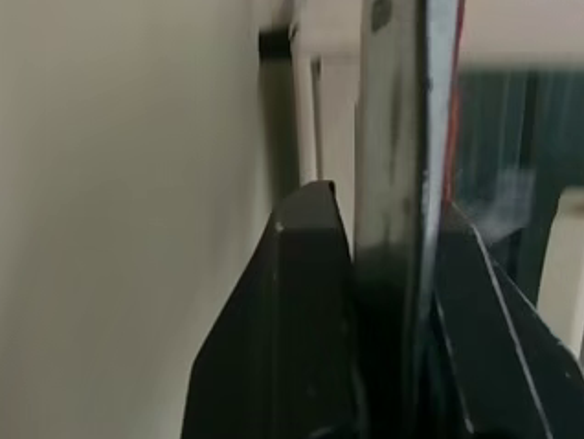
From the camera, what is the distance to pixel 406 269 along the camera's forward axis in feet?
0.204

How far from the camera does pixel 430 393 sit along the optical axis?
63 millimetres

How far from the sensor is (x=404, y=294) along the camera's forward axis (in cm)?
6.3

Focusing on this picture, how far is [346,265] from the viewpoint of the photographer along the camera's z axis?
70 millimetres

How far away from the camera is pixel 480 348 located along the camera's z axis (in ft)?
0.202

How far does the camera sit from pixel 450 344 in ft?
0.201

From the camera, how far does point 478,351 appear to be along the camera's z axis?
0.202ft

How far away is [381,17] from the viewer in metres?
0.059

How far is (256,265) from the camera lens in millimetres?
75
